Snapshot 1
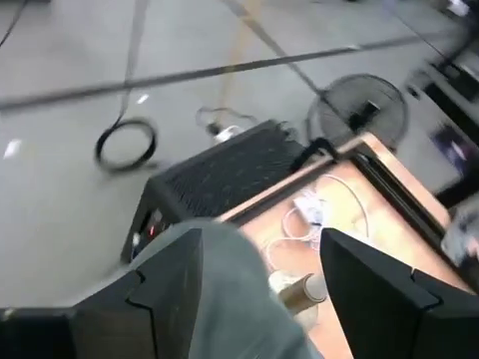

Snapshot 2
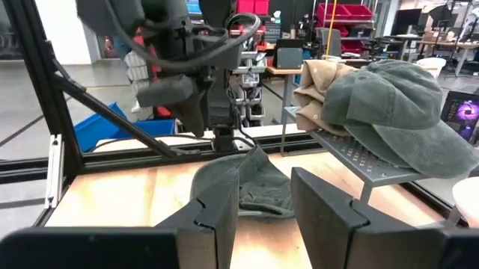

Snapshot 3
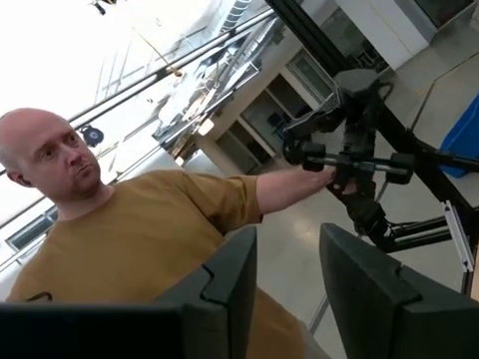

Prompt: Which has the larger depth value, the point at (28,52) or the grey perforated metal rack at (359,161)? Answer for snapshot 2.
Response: point at (28,52)

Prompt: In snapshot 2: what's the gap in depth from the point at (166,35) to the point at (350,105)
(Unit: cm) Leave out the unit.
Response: 8

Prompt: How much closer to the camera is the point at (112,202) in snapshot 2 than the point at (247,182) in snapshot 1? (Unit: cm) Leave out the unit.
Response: 51

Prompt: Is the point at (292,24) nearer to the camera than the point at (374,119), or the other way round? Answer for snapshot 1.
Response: point at (374,119)

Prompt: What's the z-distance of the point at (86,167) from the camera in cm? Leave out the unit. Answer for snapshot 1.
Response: 143

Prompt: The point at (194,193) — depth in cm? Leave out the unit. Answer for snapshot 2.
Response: 49

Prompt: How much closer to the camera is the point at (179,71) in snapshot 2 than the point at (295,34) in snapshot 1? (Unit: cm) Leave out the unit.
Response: 291

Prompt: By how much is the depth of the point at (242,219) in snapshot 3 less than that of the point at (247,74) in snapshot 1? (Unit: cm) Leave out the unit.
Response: 174

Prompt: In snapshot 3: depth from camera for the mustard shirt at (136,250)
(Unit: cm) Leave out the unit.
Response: 55

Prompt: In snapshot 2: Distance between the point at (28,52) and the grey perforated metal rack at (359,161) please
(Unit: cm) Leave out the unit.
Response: 62

